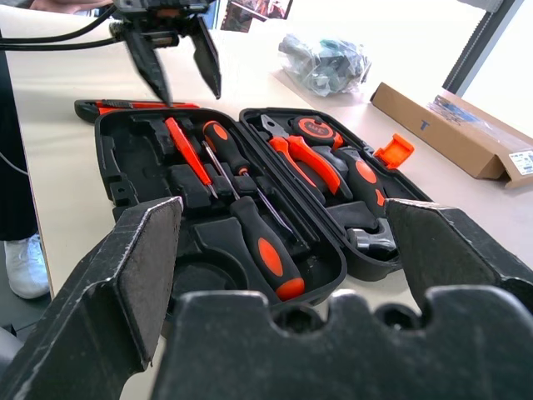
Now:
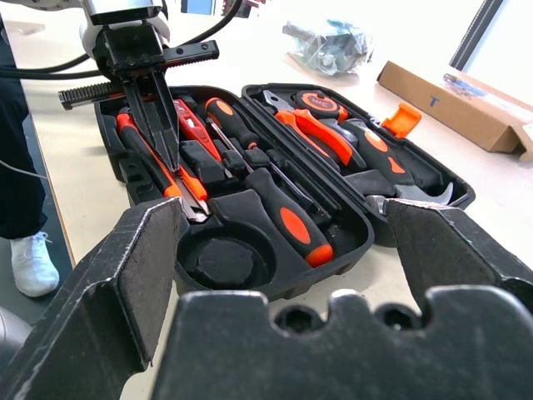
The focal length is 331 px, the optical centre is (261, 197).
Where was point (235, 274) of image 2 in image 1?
hidden
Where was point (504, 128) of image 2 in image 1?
[490, 156]
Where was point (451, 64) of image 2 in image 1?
[444, 86]
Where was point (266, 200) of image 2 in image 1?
[246, 229]
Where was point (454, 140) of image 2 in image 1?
[442, 165]
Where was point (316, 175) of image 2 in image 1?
[298, 205]
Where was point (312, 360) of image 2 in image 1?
on the gripper
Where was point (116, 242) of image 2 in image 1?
on the gripper
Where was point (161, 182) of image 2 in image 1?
hidden
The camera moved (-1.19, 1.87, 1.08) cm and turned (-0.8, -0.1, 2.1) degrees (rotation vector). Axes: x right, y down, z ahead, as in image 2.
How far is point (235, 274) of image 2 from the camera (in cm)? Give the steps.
Same point in image 1: hidden, so can't triangulate
Depth by eye ~ 18.6 cm
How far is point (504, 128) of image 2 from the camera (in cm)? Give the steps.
Same point in image 1: (490, 156)
Lens distortion: small
With the camera's turn undone = (490, 156) rotated by (0.8, 0.1, -2.1) degrees = (490, 143)
Parallax in y = 143 - 128 = 15 px
Pixels from centre = 143 - 197 = -54 px
Depth = (focal length * move down - pixels from centre * move ahead) / parallax = (331 * 1.87 - (-54) * 1.08) / 15 = (618.97 - (-58.32)) / 15 = 677.29 / 15 = 45.2 cm
